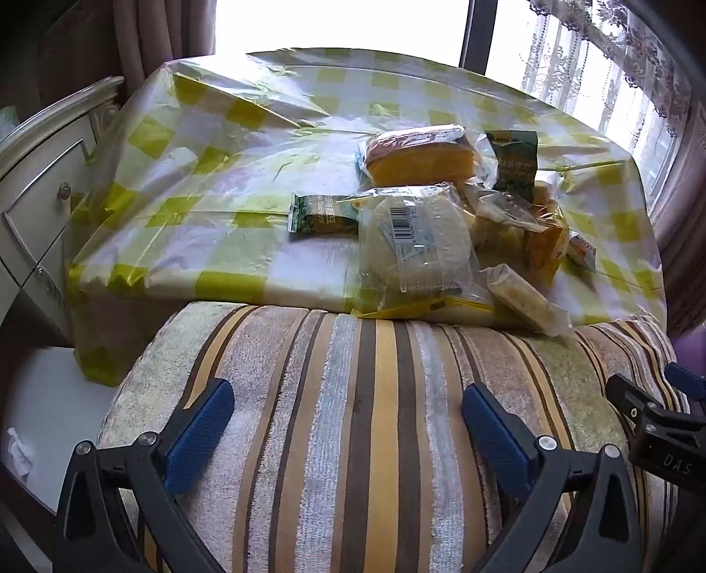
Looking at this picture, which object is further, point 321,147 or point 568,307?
point 321,147

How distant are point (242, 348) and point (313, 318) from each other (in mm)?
46

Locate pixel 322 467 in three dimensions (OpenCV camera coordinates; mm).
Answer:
(-10, 62, 89)

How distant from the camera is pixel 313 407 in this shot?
0.356ft

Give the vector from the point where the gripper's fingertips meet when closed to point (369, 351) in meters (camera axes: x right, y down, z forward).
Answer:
(0.011, -0.011, 0.004)

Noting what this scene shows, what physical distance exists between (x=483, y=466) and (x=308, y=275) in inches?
6.31

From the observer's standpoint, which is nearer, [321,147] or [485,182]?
[485,182]

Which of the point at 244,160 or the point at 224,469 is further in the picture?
the point at 244,160

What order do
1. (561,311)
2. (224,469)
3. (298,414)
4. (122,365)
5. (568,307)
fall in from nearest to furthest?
(224,469) → (298,414) → (561,311) → (568,307) → (122,365)

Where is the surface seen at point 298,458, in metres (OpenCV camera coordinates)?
(-0.019, 0.059, 0.091)

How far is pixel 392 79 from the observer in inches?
16.68

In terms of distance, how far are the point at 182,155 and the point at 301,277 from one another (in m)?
0.273

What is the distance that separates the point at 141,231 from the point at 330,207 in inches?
7.86

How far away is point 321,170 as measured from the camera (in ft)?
0.965

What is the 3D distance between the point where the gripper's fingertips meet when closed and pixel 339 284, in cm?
7.6

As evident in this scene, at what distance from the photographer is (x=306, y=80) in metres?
0.411

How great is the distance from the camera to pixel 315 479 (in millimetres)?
85

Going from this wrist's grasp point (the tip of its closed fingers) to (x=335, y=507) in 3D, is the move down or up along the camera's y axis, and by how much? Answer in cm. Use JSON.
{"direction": "down", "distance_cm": 3.8}

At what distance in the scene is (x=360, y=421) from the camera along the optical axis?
0.104 m

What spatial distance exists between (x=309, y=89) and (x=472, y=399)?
0.567m

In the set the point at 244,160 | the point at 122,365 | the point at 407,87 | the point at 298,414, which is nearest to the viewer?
the point at 298,414

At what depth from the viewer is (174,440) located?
6.4 cm

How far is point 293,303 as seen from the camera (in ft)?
0.594

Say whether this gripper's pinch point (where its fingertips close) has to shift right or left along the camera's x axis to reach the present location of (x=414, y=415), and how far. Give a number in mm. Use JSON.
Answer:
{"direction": "right", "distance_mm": 28}

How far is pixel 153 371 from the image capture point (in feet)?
0.384

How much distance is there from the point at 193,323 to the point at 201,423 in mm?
87

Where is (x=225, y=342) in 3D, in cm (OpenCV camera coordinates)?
(-6.6, 2.1, 13.4)
